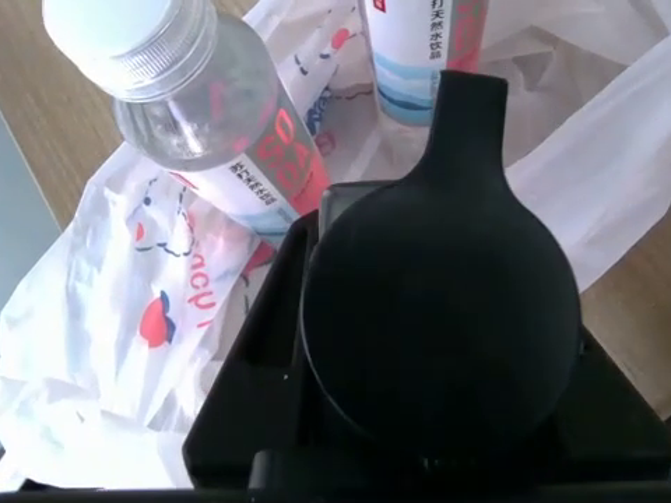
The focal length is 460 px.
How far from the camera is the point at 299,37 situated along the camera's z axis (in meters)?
0.26

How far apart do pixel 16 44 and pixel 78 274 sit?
22.7 centimetres

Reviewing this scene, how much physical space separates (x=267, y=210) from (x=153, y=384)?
0.12m

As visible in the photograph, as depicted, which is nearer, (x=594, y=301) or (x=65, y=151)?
(x=594, y=301)

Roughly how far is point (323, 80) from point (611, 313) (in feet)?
0.72

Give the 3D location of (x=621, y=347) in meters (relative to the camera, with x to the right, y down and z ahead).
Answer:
(0.161, 0.054, 0.248)

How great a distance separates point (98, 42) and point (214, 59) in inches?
1.19

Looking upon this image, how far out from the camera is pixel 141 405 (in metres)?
0.23

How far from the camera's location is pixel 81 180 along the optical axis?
1.041 feet

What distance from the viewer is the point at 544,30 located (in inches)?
11.06

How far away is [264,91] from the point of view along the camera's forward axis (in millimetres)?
151

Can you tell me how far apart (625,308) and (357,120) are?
197 mm

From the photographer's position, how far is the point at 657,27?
0.24m

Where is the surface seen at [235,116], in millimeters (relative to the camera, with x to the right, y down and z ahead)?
(-31, -43, 146)

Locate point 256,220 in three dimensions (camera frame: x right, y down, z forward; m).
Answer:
(-0.034, -0.014, 0.204)

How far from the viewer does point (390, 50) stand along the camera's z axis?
20.1cm

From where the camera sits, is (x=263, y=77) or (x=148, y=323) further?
(x=148, y=323)

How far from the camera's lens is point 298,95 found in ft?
0.89

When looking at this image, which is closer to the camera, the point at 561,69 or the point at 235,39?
the point at 235,39

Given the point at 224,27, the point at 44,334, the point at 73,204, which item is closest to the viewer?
the point at 224,27

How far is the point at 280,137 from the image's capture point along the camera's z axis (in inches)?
6.49

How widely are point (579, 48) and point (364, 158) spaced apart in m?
0.15

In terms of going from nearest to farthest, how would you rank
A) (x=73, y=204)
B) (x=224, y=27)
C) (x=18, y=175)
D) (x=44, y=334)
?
(x=224, y=27) < (x=44, y=334) < (x=73, y=204) < (x=18, y=175)
